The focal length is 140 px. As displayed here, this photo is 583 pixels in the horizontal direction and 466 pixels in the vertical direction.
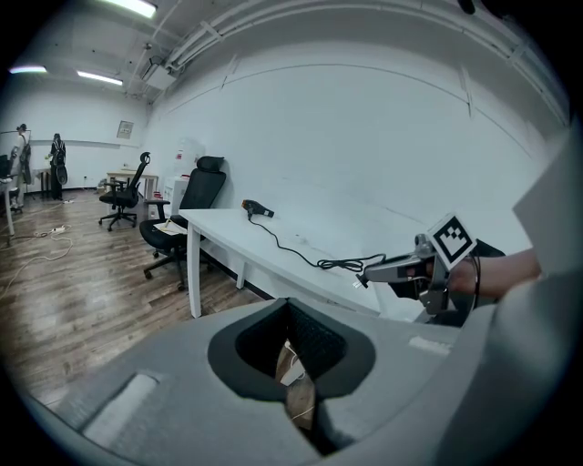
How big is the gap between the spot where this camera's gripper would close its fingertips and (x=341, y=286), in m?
0.320

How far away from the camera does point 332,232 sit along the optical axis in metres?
0.902

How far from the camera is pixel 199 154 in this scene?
1289 millimetres

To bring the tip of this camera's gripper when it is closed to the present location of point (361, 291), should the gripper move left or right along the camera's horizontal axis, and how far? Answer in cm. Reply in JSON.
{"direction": "right", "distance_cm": 20.5}

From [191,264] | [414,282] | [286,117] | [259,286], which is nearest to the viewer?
[414,282]

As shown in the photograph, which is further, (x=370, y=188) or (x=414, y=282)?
(x=370, y=188)

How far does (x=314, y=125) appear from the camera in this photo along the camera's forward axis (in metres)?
0.835

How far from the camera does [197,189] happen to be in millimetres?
1165

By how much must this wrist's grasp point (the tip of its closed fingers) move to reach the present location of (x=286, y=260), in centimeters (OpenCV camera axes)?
(-2.1, 4.2, 32.9)

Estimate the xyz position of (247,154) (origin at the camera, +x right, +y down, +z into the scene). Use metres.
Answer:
(-0.379, -0.678, 1.085)

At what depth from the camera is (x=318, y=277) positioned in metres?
0.396

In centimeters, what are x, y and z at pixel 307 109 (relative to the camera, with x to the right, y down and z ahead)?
(12.7, -92.0, 83.2)

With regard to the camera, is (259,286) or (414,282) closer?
(414,282)

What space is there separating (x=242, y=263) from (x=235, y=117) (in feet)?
4.744

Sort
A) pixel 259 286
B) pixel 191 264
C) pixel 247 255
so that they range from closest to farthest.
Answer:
pixel 247 255 < pixel 191 264 < pixel 259 286

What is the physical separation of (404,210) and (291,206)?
76.2cm

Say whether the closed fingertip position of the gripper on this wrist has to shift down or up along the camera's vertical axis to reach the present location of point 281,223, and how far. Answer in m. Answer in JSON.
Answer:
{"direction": "up", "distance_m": 0.106}

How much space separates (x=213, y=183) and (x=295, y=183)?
768 millimetres

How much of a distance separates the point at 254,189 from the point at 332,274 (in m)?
0.934

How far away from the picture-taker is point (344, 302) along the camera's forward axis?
32.3 centimetres

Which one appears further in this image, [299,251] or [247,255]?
[299,251]

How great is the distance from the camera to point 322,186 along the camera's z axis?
0.884 metres

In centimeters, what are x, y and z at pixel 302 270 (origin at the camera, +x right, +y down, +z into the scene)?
(3.7, 12.0, 40.7)

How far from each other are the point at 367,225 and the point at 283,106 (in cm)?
112.5

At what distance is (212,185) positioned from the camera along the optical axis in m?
1.129

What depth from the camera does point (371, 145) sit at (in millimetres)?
719

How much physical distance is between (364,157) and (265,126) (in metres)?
0.829
